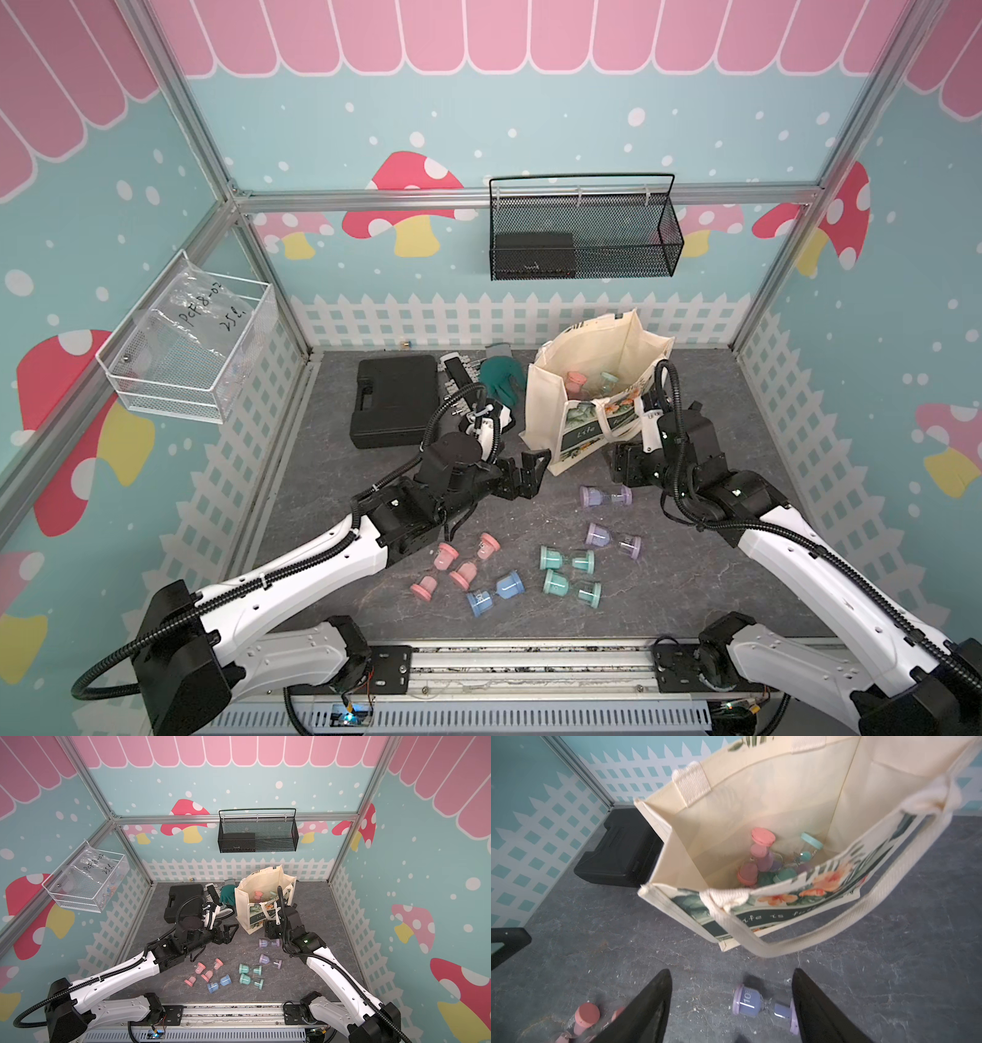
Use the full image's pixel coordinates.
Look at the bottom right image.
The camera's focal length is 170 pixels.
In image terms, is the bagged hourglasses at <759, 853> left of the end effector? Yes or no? No
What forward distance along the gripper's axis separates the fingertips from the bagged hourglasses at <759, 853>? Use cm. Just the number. 24.4
